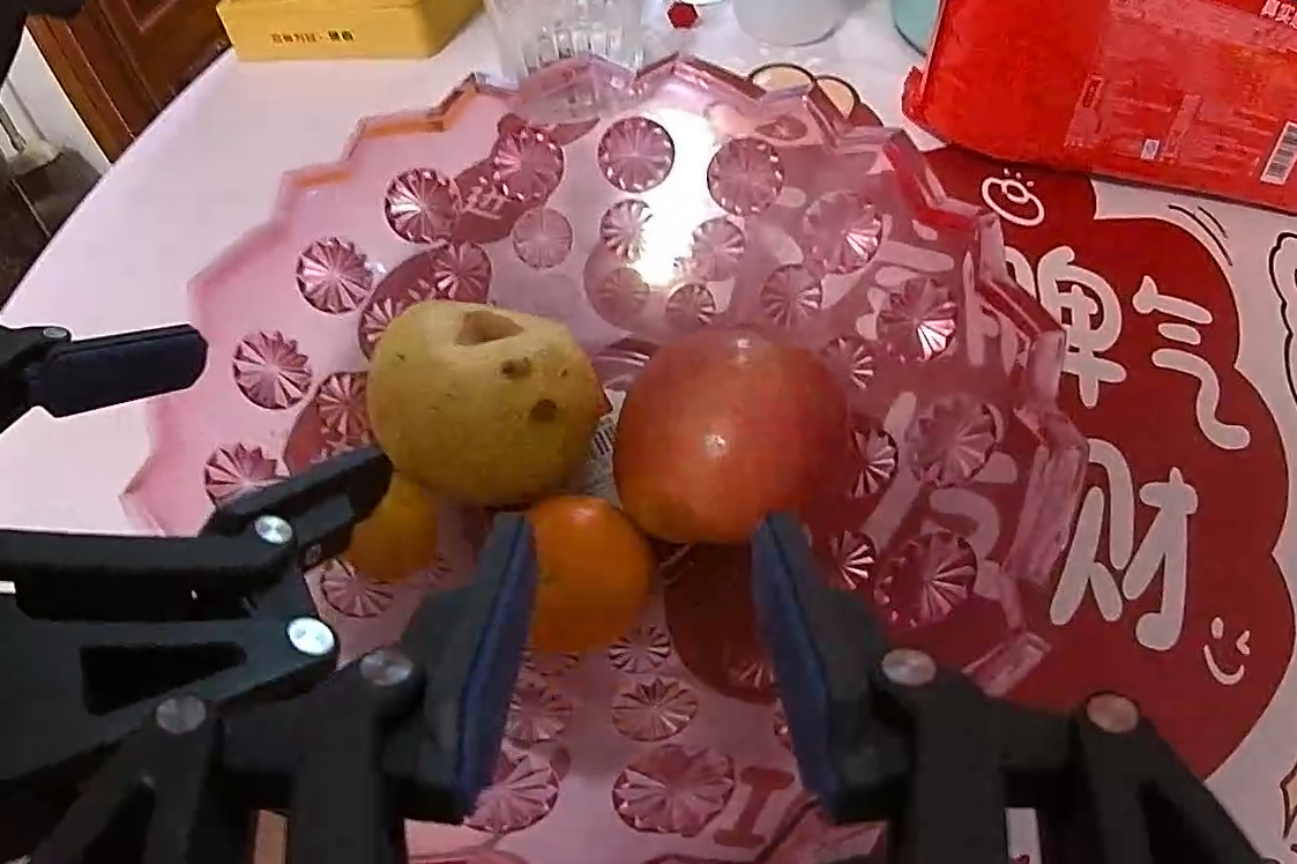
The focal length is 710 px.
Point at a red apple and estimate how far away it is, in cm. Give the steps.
Position in the image: (733, 421)
Edges: (616, 436), (844, 436)
Apparent size = 844 - 616 = 228 px
Actual size ≈ 6.3 cm
Distance = focal length × actual size / apparent size = 710 × 6.3 / 228 = 19.6 cm
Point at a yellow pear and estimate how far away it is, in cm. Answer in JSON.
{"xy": [483, 400], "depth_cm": 18.7}
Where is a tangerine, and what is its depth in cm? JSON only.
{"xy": [593, 556], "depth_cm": 18.3}
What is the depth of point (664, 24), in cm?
38.8
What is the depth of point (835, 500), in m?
0.206
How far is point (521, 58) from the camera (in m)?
0.346
